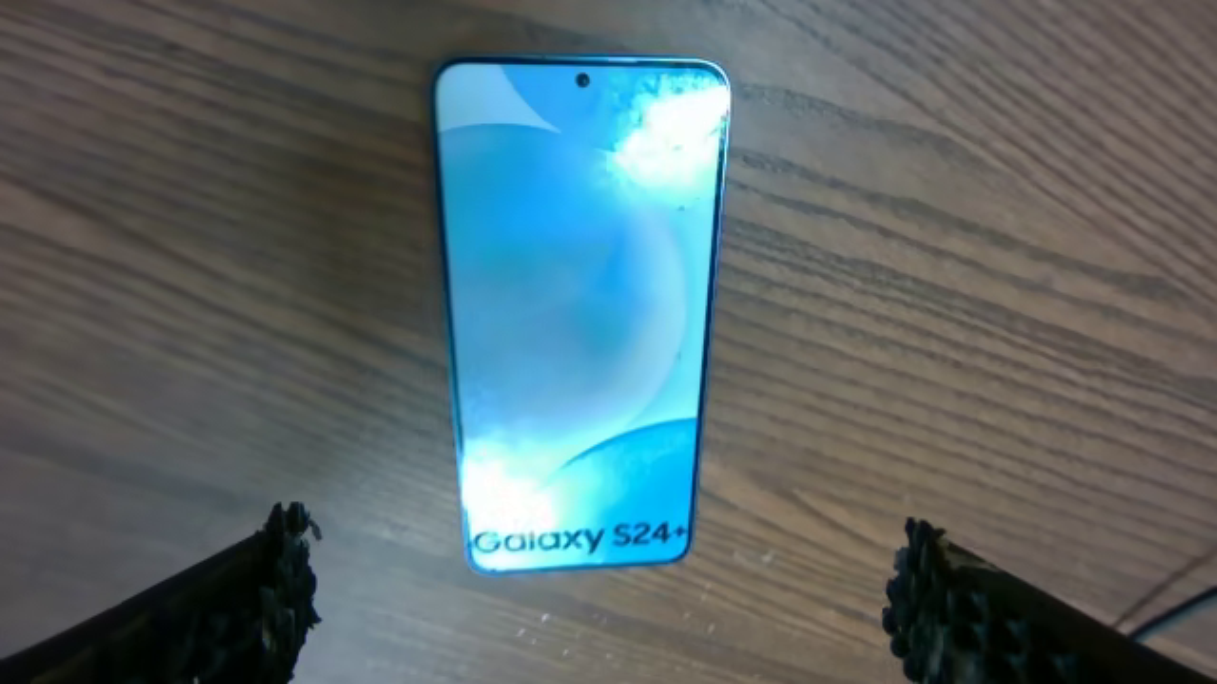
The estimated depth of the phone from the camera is 156 millimeters.
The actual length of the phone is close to 155 millimeters.
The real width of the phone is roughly 74 millimeters.
